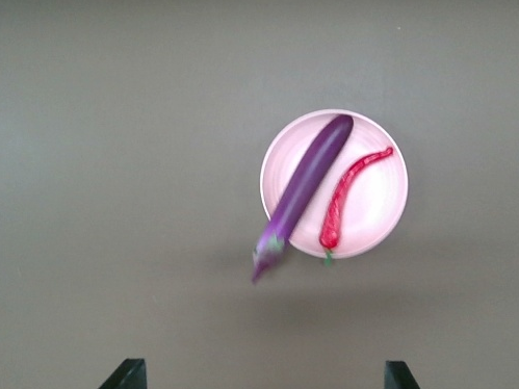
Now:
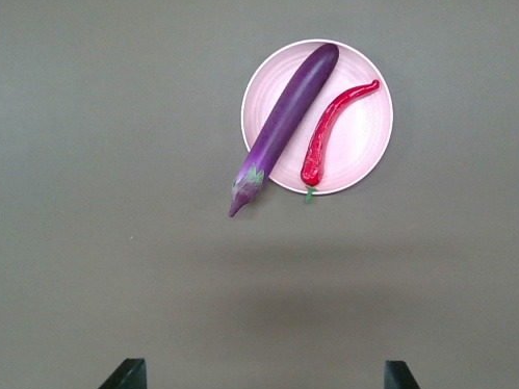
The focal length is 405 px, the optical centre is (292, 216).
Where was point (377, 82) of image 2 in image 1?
[390, 149]
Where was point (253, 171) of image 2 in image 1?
[273, 239]
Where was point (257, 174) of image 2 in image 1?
[277, 242]
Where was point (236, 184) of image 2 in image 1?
[257, 251]
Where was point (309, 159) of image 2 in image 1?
[327, 225]
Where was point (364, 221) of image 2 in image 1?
[382, 280]
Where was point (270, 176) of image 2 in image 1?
[290, 239]
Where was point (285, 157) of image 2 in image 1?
[303, 220]
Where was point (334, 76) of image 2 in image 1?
[349, 143]
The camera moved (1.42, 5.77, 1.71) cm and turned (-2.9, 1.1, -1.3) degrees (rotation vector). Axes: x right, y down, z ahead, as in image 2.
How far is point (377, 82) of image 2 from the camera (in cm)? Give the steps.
In image 1: (390, 149)
Lens distortion: small
Without the rotation = (390, 149) rotated by (2.9, -1.1, 1.3) degrees = (384, 130)
Parallax in y = 130 - 82 = 48 px
Pixels from centre = 130 - 216 = -86 px
Depth = (focal length * move down - pixels from centre * move ahead) / parallax = (405 * 5.77 - (-86) * 1.71) / 48 = (2336.85 - (-147.06)) / 48 = 2483.91 / 48 = 51.7 cm
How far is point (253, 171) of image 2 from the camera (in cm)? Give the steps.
In image 1: (273, 239)
Lens distortion: small
Without the rotation = (273, 239) rotated by (2.9, -1.1, 1.3) degrees = (265, 218)
Parallax in y = 218 - 171 = 47 px
Pixels from centre = 218 - 216 = 2 px
Depth = (focal length * move down - pixels from centre * move ahead) / parallax = (405 * 5.77 - 2 * 1.71) / 47 = (2336.85 - 3.42) / 47 = 2333.43 / 47 = 49.6 cm
